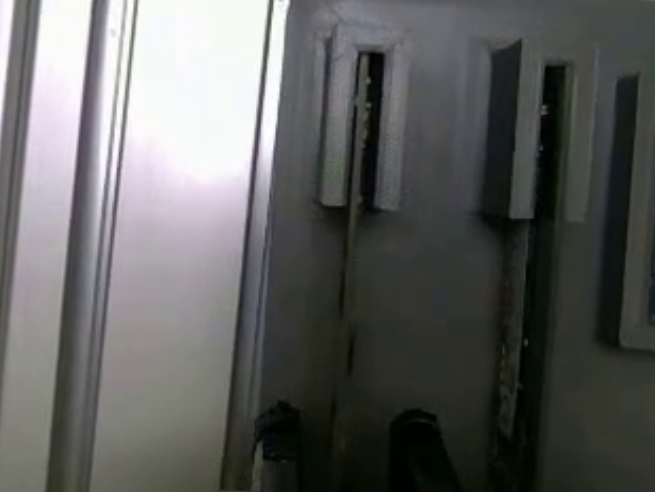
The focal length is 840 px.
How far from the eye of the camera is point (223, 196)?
0.617ft

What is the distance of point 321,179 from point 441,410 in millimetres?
60

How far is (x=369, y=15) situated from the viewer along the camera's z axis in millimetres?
179

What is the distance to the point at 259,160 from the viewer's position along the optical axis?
18.9 cm

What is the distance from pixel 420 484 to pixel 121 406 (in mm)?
86

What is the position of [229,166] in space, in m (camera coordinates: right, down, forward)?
(-0.022, -0.018, 0.187)

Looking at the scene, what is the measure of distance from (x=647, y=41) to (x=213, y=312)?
0.112m

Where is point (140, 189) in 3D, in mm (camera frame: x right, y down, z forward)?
(-42, -13, 187)

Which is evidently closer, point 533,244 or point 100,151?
point 533,244

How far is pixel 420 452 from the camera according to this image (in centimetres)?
14.2

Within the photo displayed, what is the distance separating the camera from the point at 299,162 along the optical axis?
17.6 cm

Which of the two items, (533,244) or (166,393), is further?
(166,393)

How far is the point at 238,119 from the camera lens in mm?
187

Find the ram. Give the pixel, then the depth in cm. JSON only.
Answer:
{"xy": [350, 238], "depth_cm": 16.1}

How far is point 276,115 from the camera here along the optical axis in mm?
184

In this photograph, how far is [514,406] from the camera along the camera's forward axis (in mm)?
173

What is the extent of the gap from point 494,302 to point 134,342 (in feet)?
0.265
